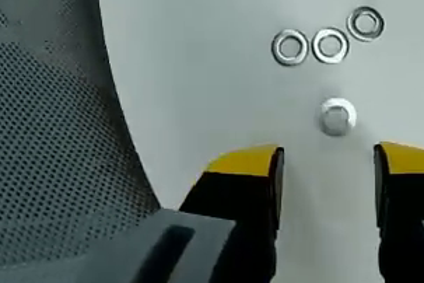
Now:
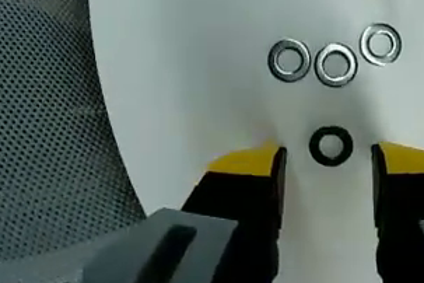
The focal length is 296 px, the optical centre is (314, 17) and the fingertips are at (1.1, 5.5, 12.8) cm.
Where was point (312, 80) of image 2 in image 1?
[311, 61]
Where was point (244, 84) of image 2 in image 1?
[248, 73]
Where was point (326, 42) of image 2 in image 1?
[319, 28]
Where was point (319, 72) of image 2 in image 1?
[317, 53]
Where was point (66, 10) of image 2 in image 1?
[73, 56]
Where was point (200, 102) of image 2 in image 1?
[211, 96]
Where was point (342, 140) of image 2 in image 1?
[343, 110]
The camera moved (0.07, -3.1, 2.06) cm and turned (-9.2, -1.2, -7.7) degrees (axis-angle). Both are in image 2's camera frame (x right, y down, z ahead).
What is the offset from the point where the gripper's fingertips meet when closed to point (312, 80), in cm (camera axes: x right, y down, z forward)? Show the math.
In image 1: (311, 61)
Lens distortion: small
Without the rotation = (311, 61) rotated by (9.2, 1.2, 7.7) degrees = (315, 13)
Shift in y = 13 − 80 = -67 px
Pixels from centre = 13 − 17 = -4 px
Depth = (focal length × move down − pixels from centre × move ahead) / shift = (296 × (-3.1) − (-4) × 2.06) / (-67) = (-917.6 − (-8.24)) / (-67) = -909.36 / (-67) = 13.6 cm
Right of the camera = (x − centre x) × depth / focal length = (312 − 314) × 13.6 / 296 = -0.1 cm
Down from the camera = (y − centre y) × depth / focal length = (80 − 17) × 13.6 / 296 = 2.9 cm
Offset = (right, down, depth) − fingertips = (-0.1, 2.9, 13.6) − (1.1, 5.5, 12.8) = (-1.2, -2.6, 0.8) cm
Between the fingers? no
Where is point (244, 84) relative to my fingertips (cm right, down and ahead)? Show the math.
In image 1: (248, 73)
Lens distortion: small
Without the rotation = (248, 73) rotated by (9.2, 1.2, 7.7) degrees = (252, 16)
Shift in y = 16 − 84 = -68 px
Pixels from centre = 16 − 17 = -1 px
Depth = (focal length × move down − pixels from centre × move ahead) / shift = (296 × (-3.1) − (-1) × 2.06) / (-68) = (-917.6 − (-2.06)) / (-68) = -915.54 / (-68) = 13.5 cm
Right of the camera ≈ -3.3 cm
Down from the camera ≈ 3.2 cm
Offset = (right, down, depth) − fingertips = (-3.3, 3.2, 13.5) − (1.1, 5.5, 12.8) = (-4.4, -2.3, 0.7) cm
Between the fingers? no
